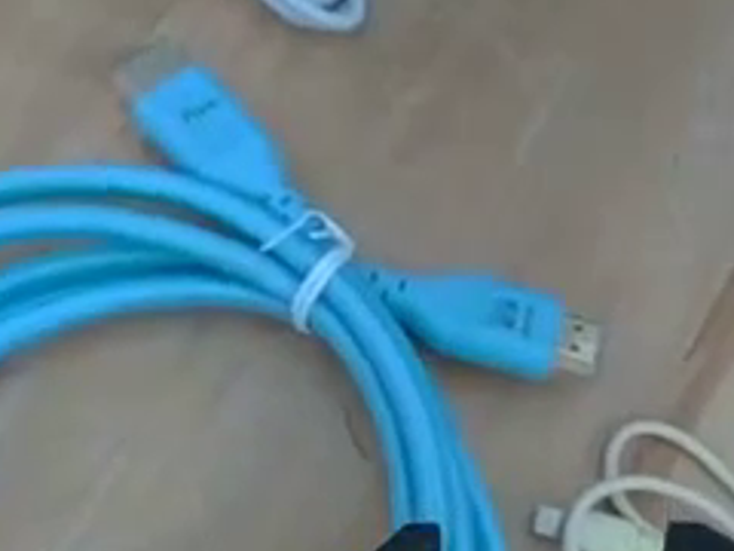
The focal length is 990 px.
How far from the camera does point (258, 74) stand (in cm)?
23.1

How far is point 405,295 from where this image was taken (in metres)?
0.207

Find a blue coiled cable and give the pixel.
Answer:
(50, 436)

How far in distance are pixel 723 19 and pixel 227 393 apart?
0.156m

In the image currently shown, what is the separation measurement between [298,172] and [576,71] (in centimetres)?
7.3

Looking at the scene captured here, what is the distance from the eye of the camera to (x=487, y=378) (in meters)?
0.218

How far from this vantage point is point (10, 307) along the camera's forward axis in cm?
20.1

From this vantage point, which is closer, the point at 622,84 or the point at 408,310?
the point at 408,310

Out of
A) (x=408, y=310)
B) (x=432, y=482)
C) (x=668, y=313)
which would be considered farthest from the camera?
(x=668, y=313)

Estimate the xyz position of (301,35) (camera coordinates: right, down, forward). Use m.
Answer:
(-0.014, -0.054, 0.235)

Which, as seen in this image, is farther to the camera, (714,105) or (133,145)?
(714,105)

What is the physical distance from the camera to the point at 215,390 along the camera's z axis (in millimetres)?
210

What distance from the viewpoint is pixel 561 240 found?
0.230 metres

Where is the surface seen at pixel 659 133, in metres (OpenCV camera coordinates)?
(0.072, -0.035, 0.242)

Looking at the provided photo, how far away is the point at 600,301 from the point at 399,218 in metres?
0.050

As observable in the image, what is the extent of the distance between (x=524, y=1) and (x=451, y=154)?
1.78 inches

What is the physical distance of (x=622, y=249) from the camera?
23.2 cm

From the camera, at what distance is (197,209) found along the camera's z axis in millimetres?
204

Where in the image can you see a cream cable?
[622, 543]
